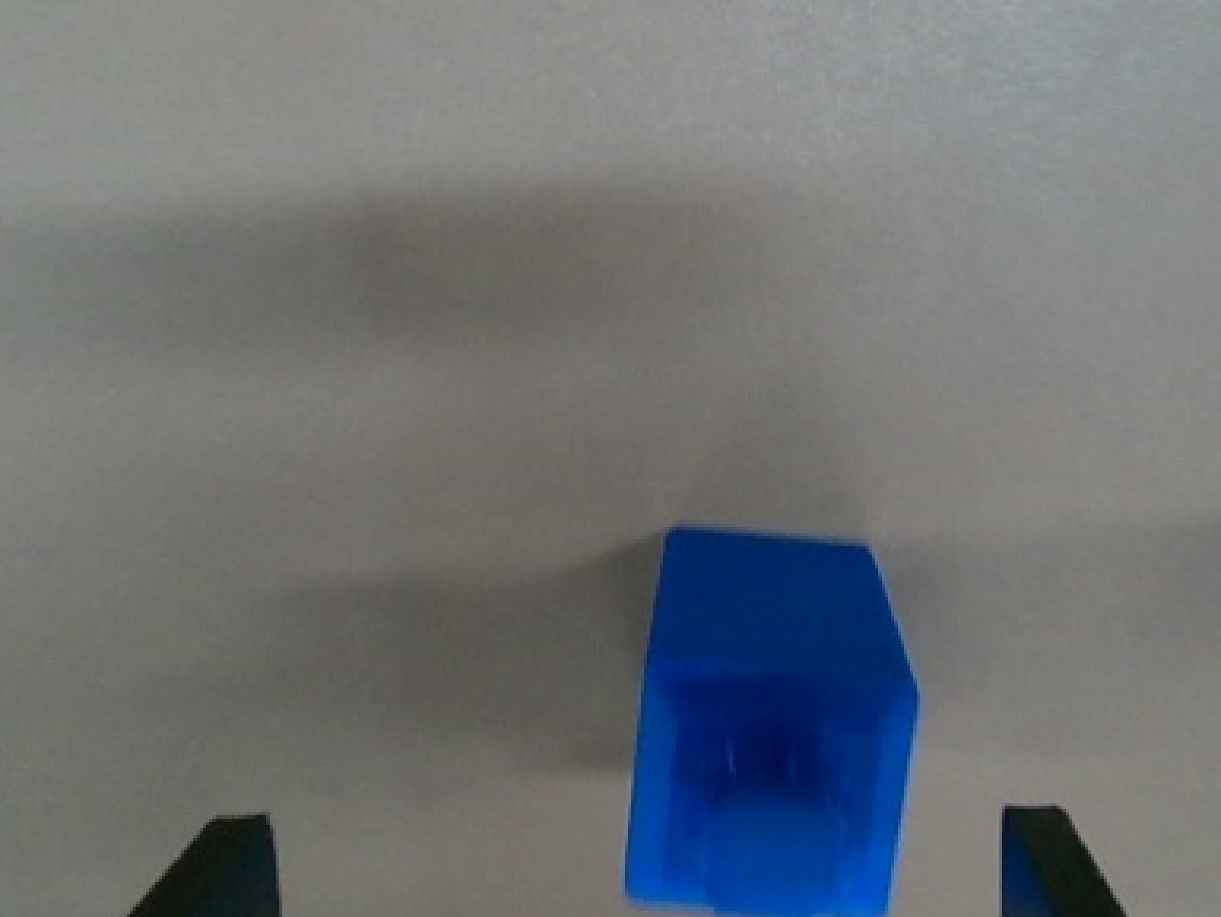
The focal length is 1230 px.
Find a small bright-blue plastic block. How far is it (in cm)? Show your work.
Pixel: (781, 696)
Edges: (643, 715), (911, 742)
Span in the image = sqrt((911 - 643)^2 + (742 - 715)^2) = 269 px
Actual span: about 4.3 cm
Depth = focal length * actual span / span in the image = 1230 * 4.3 / 269 = 19.7 cm
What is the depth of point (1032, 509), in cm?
26.2
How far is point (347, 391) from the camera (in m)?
0.256
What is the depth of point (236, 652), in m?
0.267
